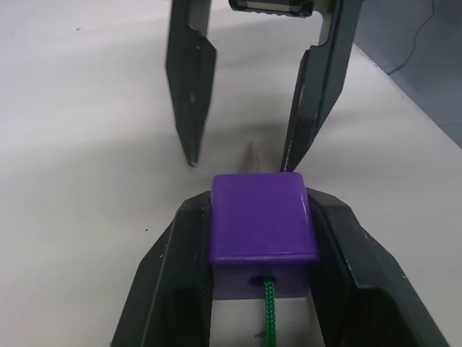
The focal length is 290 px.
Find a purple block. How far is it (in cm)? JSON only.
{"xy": [262, 238], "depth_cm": 7.3}
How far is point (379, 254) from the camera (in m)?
0.062
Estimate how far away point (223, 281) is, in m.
0.077
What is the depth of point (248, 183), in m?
0.086
